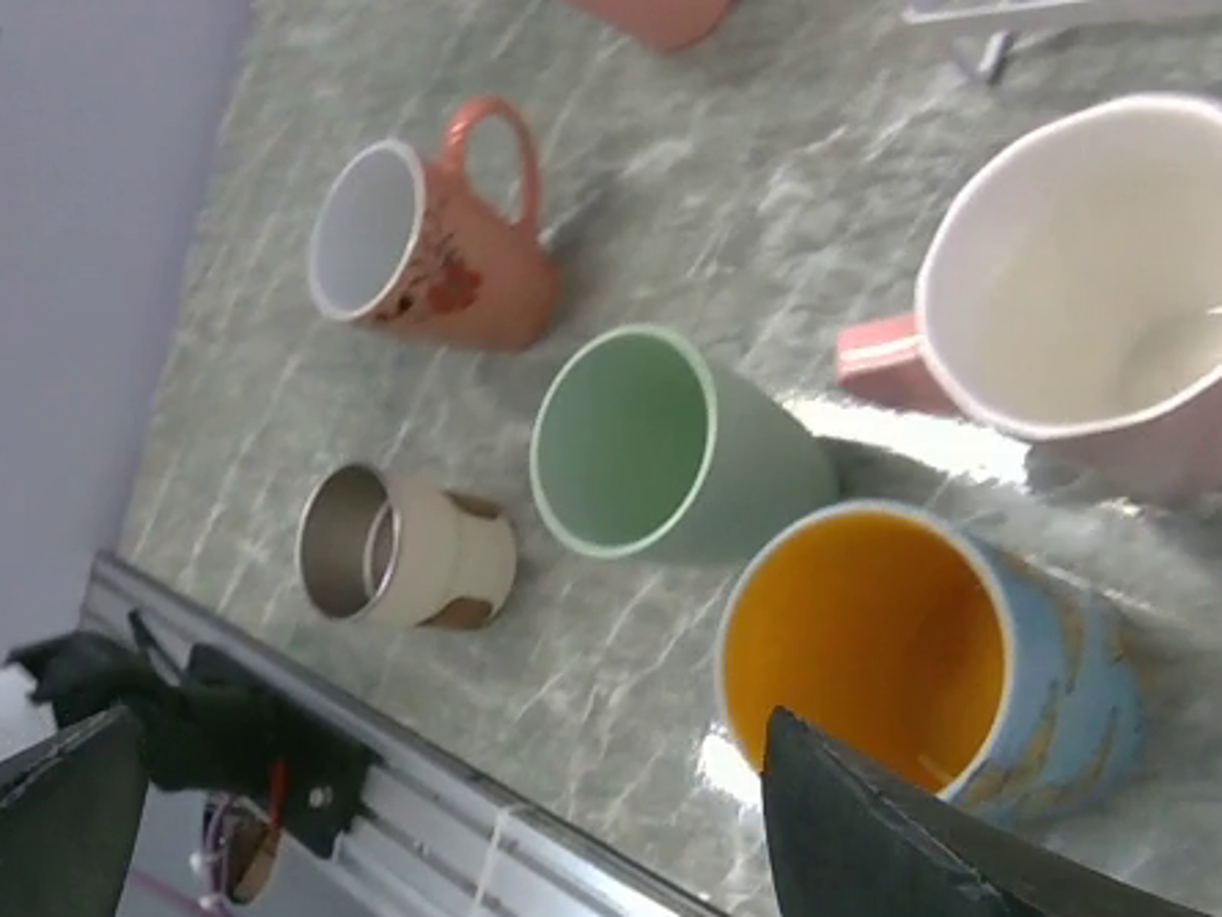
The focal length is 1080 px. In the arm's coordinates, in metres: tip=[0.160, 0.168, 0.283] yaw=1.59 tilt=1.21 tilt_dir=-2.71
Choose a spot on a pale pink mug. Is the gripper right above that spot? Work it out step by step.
Pale pink mug: pixel (1124, 278)
Where the gripper would land: (958, 752)
Gap right in the picture ≈ 0.025 m
Gap up in the picture ≈ 0.141 m
Picture right, in the arm's axes = (cos(yaw), sin(yaw)) = (cos(1.59), sin(1.59)) = (-0.019, 1.000)
Picture up, in the arm's axes = (-sin(yaw), cos(yaw)) = (-1.000, -0.019)
Move = gap right * picture right + gap up * picture up = 0.025 * (-0.019, 1.000) + 0.141 * (-1.000, -0.019) = (-0.141, 0.022) m
Goal = tip + move = (0.160, 0.168) + (-0.141, 0.022) = (0.019, 0.190) m
Distance to move = sqrt((-0.141)^2 + 0.022^2) = 0.143 m
Lined up (within 0.02 m)? 0.143 >= 0.02, so no
